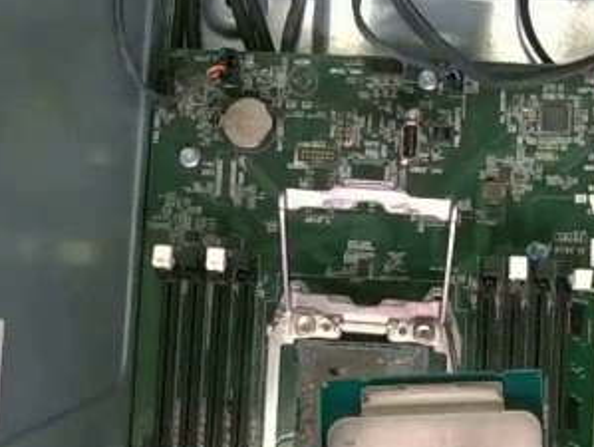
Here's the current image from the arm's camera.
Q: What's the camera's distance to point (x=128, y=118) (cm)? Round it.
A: 31 centimeters.
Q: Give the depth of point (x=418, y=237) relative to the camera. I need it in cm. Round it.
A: 31 centimeters.
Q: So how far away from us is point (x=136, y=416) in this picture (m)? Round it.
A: 0.32 meters.
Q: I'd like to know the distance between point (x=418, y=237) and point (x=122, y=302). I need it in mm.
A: 117 millimeters.
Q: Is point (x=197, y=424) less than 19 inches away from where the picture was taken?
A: Yes.
